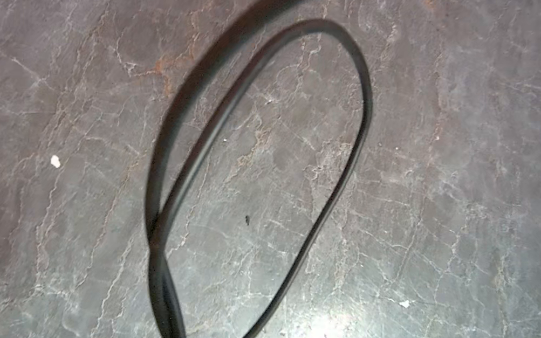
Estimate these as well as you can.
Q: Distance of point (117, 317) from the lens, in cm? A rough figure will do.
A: 19 centimeters
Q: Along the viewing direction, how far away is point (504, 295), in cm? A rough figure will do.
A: 31 centimeters
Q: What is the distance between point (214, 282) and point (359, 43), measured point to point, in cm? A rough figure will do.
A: 22 centimeters
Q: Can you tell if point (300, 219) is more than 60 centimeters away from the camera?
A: no
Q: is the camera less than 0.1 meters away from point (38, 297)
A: no
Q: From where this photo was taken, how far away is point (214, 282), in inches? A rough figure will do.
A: 9 inches
